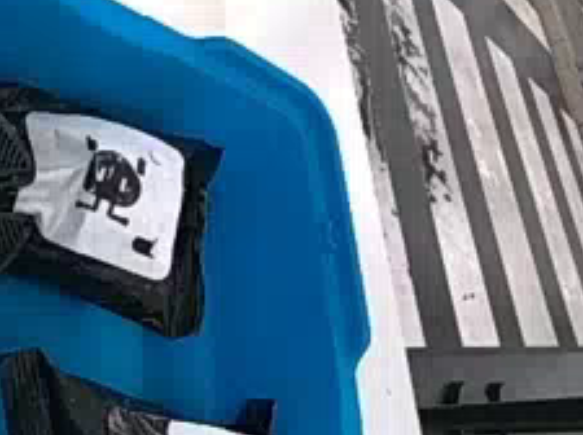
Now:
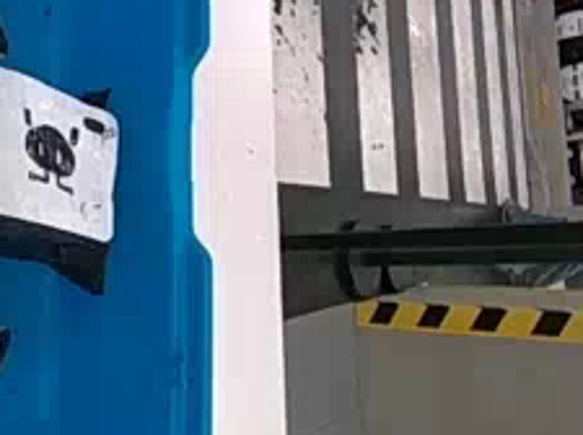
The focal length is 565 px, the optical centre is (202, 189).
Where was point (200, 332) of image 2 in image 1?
out of view
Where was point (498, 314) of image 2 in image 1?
out of view
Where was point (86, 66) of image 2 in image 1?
[242, 368]
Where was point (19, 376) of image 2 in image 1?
out of view
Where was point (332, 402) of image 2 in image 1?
out of view
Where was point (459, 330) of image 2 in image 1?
out of view
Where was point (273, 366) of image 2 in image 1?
out of view
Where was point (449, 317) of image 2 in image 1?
out of view
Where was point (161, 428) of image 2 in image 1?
out of view
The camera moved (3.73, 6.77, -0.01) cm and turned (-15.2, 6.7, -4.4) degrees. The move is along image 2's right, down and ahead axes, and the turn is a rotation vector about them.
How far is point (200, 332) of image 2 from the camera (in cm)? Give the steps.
In image 1: out of view, so can't triangulate
Depth by eye: about 23.2 cm
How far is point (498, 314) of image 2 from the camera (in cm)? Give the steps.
In image 1: out of view, so can't triangulate
Depth by eye: about 186.0 cm
